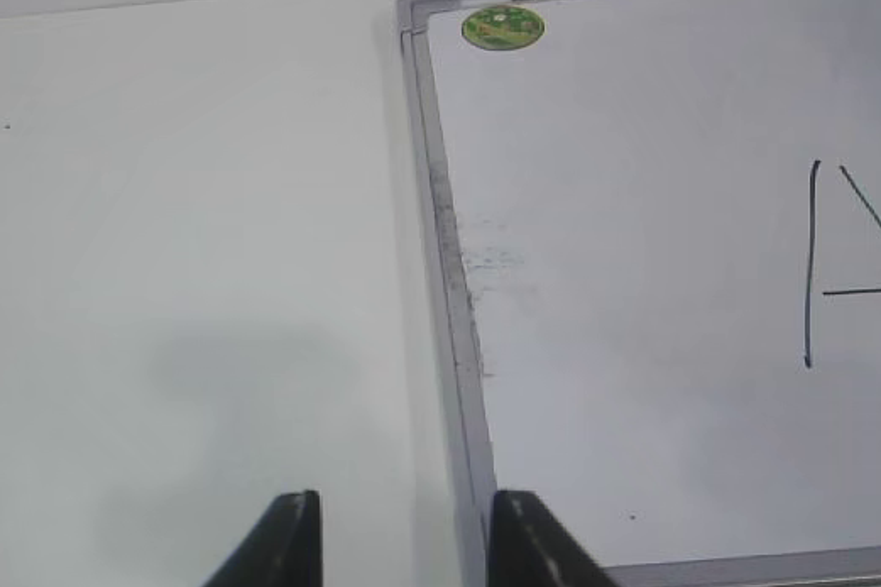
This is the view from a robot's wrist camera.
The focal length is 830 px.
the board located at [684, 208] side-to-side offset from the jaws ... right: 154mm
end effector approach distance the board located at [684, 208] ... 343mm
